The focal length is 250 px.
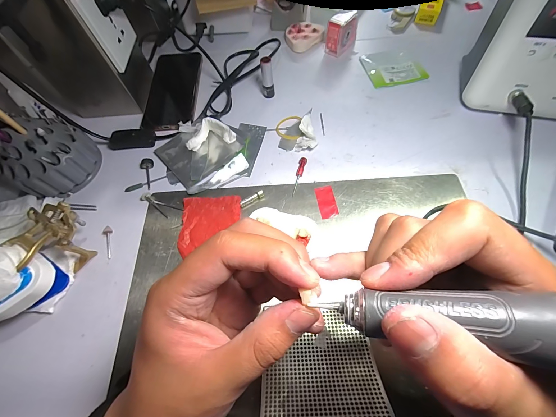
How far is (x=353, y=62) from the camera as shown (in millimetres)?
431

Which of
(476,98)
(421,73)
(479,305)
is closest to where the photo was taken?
(479,305)

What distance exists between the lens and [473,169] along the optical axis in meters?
0.33

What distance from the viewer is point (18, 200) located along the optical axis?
325mm

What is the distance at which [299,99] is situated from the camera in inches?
15.72

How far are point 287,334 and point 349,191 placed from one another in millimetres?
232

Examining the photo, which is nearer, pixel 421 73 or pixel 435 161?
pixel 435 161

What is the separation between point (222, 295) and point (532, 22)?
0.42m

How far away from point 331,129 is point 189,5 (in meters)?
0.34

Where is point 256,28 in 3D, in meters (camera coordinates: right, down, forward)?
(-0.041, -0.350, 0.490)

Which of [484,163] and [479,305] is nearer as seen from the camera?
[479,305]

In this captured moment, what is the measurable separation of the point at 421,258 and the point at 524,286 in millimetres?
43

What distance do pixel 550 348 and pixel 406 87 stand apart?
40.7 centimetres

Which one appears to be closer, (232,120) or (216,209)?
(216,209)

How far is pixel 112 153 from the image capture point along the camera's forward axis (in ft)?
1.22

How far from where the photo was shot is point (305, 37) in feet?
1.46

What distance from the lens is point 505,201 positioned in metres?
0.30

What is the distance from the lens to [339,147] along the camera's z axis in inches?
13.94

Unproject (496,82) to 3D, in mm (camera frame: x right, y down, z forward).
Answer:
(278, -161, 322)

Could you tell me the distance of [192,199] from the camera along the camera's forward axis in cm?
31.9

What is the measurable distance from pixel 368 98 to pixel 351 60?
0.10m

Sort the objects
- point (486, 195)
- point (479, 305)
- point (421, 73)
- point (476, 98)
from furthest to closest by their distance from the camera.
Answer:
point (421, 73) → point (476, 98) → point (486, 195) → point (479, 305)

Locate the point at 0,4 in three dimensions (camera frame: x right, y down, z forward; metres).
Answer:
(-0.251, -0.185, 0.229)
